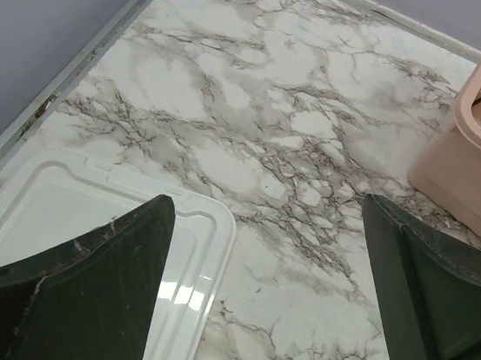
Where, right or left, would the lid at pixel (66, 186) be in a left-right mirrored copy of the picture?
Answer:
Right.
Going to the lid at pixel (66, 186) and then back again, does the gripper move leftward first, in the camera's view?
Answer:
Yes.
